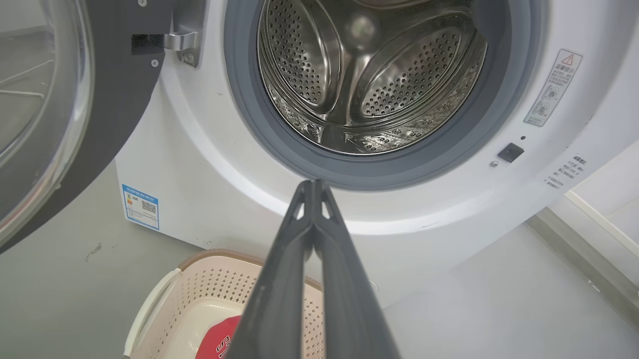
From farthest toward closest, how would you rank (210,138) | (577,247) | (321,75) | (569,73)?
1. (577,247)
2. (321,75)
3. (210,138)
4. (569,73)

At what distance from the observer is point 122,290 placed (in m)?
0.435

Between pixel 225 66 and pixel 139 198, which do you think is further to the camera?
pixel 139 198

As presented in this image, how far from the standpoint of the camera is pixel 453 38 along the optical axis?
57.8 cm

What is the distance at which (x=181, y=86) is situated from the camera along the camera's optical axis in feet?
1.049

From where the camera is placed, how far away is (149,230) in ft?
1.722

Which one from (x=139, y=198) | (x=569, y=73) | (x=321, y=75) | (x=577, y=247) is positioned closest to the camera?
(x=569, y=73)

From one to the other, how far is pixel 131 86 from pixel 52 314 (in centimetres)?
42.1

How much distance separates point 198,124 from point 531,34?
15.83 inches

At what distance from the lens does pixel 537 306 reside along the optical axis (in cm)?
85.9

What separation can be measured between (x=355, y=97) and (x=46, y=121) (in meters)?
0.621

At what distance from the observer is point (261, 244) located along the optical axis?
473 millimetres

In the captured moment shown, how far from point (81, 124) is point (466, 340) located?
34.65 inches

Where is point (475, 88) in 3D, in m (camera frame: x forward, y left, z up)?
(0.312, -0.202, 0.109)

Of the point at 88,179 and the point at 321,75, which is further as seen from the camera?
the point at 321,75

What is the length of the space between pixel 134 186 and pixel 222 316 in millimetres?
291

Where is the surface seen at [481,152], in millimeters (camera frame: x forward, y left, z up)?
(317, -213, 27)

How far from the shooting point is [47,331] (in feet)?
1.164

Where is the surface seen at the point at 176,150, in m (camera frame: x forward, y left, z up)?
(0.360, 0.207, 0.034)

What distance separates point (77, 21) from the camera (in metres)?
0.116

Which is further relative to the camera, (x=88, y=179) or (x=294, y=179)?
(x=294, y=179)

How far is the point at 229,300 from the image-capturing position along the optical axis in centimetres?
48.4

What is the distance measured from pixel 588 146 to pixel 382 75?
0.462 metres
